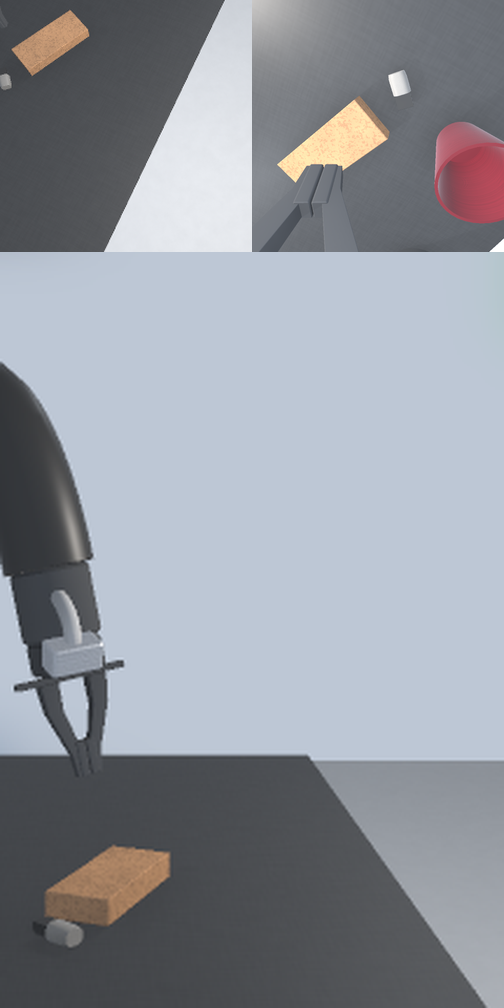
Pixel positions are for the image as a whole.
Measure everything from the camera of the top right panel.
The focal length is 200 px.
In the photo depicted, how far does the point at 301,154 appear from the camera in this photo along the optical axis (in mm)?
258

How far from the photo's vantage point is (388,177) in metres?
0.279

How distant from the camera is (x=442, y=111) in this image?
23.5 centimetres

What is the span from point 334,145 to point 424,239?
0.691 feet

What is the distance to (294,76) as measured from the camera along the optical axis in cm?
24.9

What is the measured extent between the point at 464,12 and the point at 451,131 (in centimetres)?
12.2

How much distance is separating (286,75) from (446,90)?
0.198 metres

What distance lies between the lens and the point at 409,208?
0.959ft

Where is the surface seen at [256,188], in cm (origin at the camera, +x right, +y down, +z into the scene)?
(-19.8, 10.2, 32.4)

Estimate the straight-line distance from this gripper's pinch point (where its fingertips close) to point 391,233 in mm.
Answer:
243

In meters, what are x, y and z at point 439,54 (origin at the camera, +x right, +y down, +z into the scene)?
(0.068, -0.079, 0.214)

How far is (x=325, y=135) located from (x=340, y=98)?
0.051 metres

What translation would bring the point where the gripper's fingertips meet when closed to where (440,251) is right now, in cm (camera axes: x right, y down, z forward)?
(13.5, 17.3, 18.4)

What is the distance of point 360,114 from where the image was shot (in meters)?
0.226

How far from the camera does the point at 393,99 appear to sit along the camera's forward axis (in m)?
0.239

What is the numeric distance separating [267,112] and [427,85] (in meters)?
0.217

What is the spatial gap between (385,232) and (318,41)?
29.5cm

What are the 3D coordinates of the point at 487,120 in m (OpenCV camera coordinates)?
(0.131, -0.007, 0.230)

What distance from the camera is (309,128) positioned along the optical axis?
10.68 inches

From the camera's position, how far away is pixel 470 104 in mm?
227
